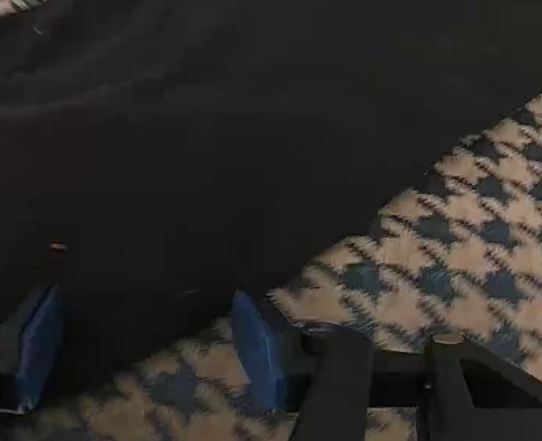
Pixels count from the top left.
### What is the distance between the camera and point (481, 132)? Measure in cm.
approx. 22.8 centimeters

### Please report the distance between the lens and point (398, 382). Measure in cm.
approx. 9.1 centimeters

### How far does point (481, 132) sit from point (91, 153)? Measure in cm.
approx. 15.7 centimeters

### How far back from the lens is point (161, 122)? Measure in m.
approx. 0.223 meters

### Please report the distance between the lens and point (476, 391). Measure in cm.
approx. 8.3 centimeters

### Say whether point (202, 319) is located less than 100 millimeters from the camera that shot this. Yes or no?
no

